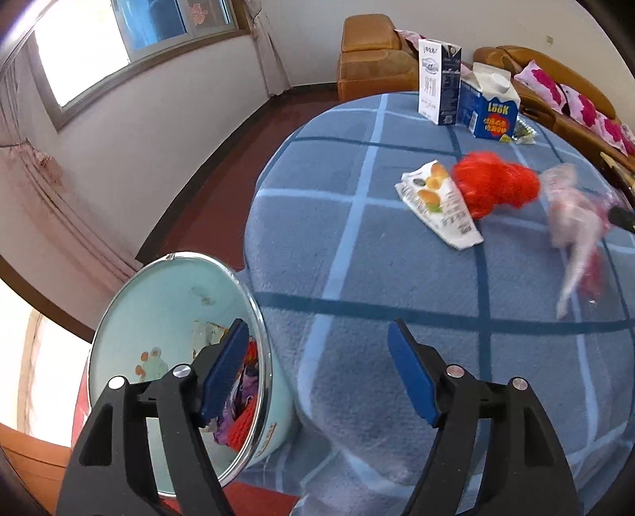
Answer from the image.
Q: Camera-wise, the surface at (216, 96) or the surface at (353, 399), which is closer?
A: The surface at (353, 399).
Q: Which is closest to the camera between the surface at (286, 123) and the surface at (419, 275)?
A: The surface at (419, 275).
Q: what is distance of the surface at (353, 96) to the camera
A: 87.5 cm.
